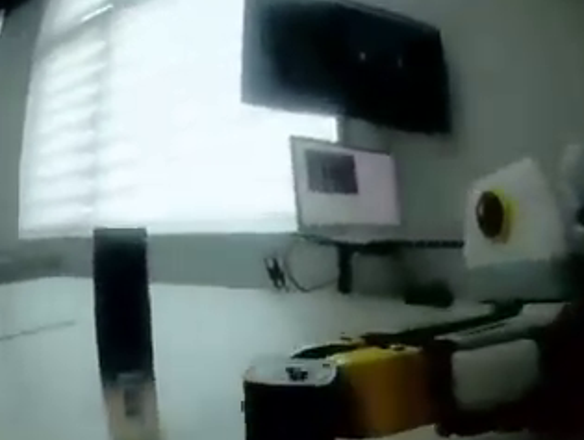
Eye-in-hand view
between the dark cosmetic bottle at 290,416 and the small screen at 345,194 which is further from camera

the small screen

Which one is closer up, the wall monitor at 340,52 or the tall dark cylinder at 121,338?

the tall dark cylinder

what depth is the spot at pixel 292,52 at
In mm, please.

925 mm

What's the z-distance of the spot at pixel 477,201 from the camera (mm)?

185 mm

I'm wondering how far the tall dark cylinder at 121,338 is from the dark cosmetic bottle at 290,416. In mm, please.

123 mm

How much extra depth does the spot at pixel 145,114 have over the spot at pixel 442,312 (mm)?

908 mm

Need to know if the spot at pixel 408,414 is further from the camera than the spot at pixel 173,140.

no

